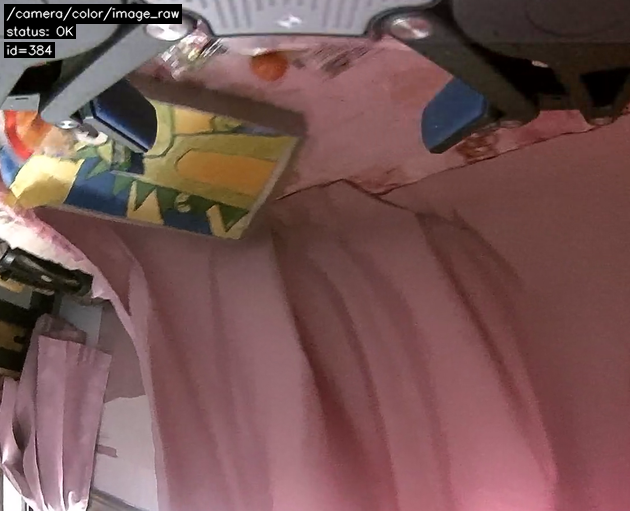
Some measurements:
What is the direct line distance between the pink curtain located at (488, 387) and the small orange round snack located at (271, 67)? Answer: Approximately 40.9 cm.
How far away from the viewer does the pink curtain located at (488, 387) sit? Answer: That's 43.6 cm.
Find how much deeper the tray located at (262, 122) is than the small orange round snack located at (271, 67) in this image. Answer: 5.9 cm farther.
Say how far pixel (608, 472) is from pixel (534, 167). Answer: Close to 39.4 cm.
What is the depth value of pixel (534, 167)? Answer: Close to 43.0 cm.
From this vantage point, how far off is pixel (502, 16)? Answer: I'd say 5.3 cm.
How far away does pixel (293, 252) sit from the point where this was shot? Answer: 63.2 cm from the camera.
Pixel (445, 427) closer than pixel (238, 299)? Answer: Yes
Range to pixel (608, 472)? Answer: Pixel (608, 472) sits about 37.2 cm away.
